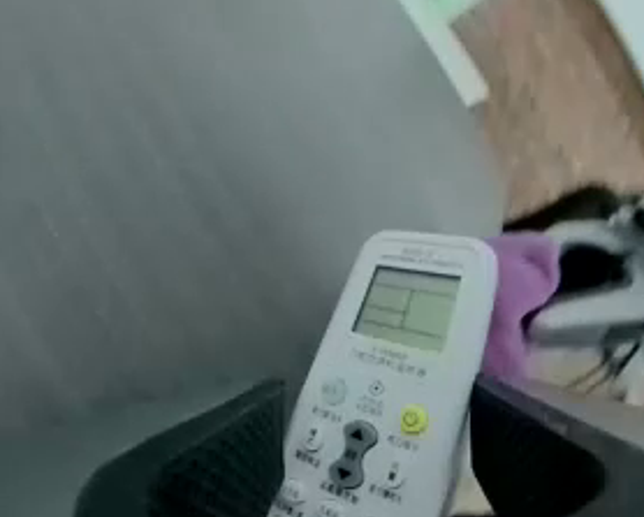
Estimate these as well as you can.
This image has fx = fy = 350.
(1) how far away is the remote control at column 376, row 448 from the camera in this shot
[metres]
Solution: 0.092m
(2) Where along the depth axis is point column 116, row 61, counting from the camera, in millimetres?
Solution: 131mm
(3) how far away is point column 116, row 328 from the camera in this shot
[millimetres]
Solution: 104mm
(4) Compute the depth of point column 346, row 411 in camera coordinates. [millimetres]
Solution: 99mm
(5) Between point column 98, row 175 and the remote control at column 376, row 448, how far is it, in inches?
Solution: 5.0in
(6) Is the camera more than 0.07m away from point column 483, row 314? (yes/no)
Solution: yes
